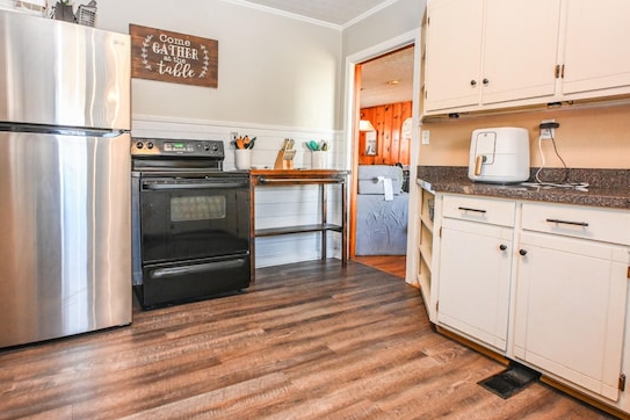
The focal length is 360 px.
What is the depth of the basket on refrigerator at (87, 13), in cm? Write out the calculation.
Endpoints: (93, 0), (93, 27)
Physical span ~ 16.3 cm
Apparent span = 27 - 0 = 27 px
Depth = focal length * physical span / apparent span = 360 * 16.3 / 27 = 217.3 cm
